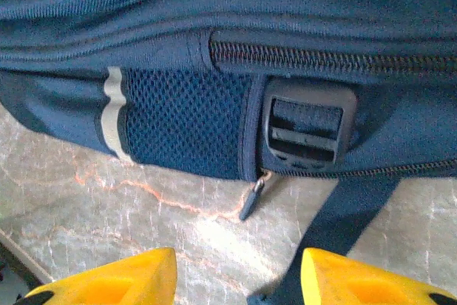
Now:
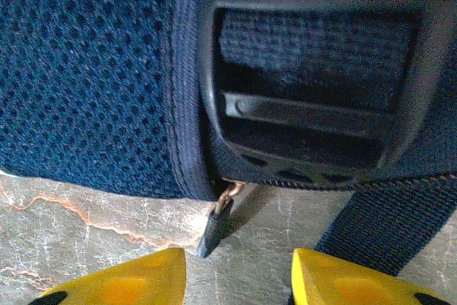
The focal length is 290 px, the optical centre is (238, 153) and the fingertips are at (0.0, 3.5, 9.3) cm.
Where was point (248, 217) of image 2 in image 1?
[271, 198]
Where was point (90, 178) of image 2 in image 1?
[190, 165]
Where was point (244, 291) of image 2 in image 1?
[265, 245]
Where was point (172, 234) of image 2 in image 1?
[220, 208]
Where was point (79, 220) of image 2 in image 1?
[154, 198]
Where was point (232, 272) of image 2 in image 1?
[259, 234]
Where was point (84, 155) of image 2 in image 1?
[189, 152]
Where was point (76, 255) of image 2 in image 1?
[150, 221]
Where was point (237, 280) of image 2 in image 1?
[261, 238]
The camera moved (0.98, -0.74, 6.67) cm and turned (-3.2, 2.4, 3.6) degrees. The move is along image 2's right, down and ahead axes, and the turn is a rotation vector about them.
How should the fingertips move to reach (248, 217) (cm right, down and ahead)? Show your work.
Match in image 1: (271, 198)
Lens distortion: small
Without the rotation = (271, 198) rotated by (3.2, -2.4, -3.6) degrees = (261, 180)
Parallax in y = 180 − 217 = -37 px
Pixels from centre = 180 − 153 = 27 px
Depth = (focal length × move down − pixels from centre × move ahead) / parallax = (290 × (-0.74) − 27 × 6.67) / (-37) = (-214.6 − 180.09) / (-37) = -394.69 / (-37) = 10.7 cm
Right of the camera = (x − centre x) × depth / focal length = (248 − 238) × 10.7 / 290 = 0.4 cm
Down from the camera = (y − centre y) × depth / focal length = (217 − 153) × 10.7 / 290 = 2.4 cm
Offset = (right, down, depth) − fingertips = (0.4, 2.4, 10.7) − (0.0, 3.5, 9.3) = (0.4, -1.1, 1.4) cm
Would the fingertips close on that exact spot? no
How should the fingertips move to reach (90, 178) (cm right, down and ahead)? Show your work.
Match in image 1: (190, 165)
Lens distortion: small
Without the rotation = (190, 165) rotated by (3.2, -2.4, -3.6) degrees = (178, 152)
Parallax in x = 178 − 90 = 88 px
Pixels from centre = 178 − 238 = -60 px
Depth = (focal length × move right − pixels from centre × move ahead) / parallax = (290 × 0.98 − (-60) × 6.67) / 88 = (284.2 − (-400.2)) / 88 = 684.4 / 88 = 7.8 cm
Right of the camera = (x − centre x) × depth / focal length = (90 − 238) × 7.8 / 290 = -4.0 cm
Down from the camera = (y − centre y) × depth / focal length = (178 − 153) × 7.8 / 290 = 0.7 cm
Offset = (right, down, depth) − fingertips = (-4.0, 0.7, 7.8) − (0.0, 3.5, 9.3) = (-4.0, -2.8, -1.5) cm
Would the fingertips close on that exact spot? no
